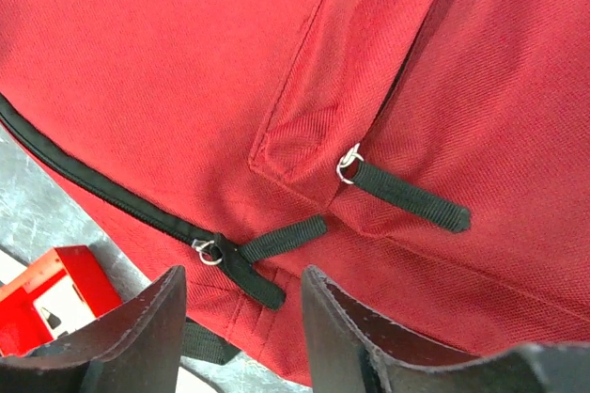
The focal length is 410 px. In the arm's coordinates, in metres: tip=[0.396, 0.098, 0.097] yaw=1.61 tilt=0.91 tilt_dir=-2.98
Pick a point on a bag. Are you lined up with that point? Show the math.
Bag: pixel (397, 143)
Where the gripper would land if it went straight down: (257, 265)
Error right in the image ≈ 0.060 m
Error up in the image ≈ 0.051 m
Image right, in the arm's axes = (cos(yaw), sin(yaw)) = (cos(1.61), sin(1.61)) = (-0.039, 0.999)
Image up, in the arm's axes = (-sin(yaw), cos(yaw)) = (-0.999, -0.039)
Move = error right × image right + error up × image up = 0.060 × (-0.039, 0.999) + 0.051 × (-0.999, -0.039) = (-0.053, 0.058) m
Goal = tip + move = (0.396, 0.098) + (-0.053, 0.058) = (0.343, 0.156) m
Distance to move = √((-0.053)² + 0.058²) = 0.079 m
Lined up (within 0.02 m)? 0.079 ≥ 0.02, so no
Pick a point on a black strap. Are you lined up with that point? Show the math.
Black strap: pixel (378, 182)
Where the gripper would land if it went straight down: (257, 265)
Error right in the image ≈ 0.051 m
Error up in the image ≈ 0.034 m
Image right, in the arm's axes = (cos(yaw), sin(yaw)) = (cos(1.61), sin(1.61)) = (-0.039, 0.999)
Image up, in the arm's axes = (-sin(yaw), cos(yaw)) = (-0.999, -0.039)
Move = error right × image right + error up × image up = 0.051 × (-0.039, 0.999) + 0.034 × (-0.999, -0.039) = (-0.036, 0.050) m
Goal = tip + move = (0.396, 0.098) + (-0.036, 0.050) = (0.360, 0.148) m
Distance to move = √((-0.036)² + 0.050²) = 0.062 m
Lined up (within 0.02 m)? 0.062 ≥ 0.02, so no
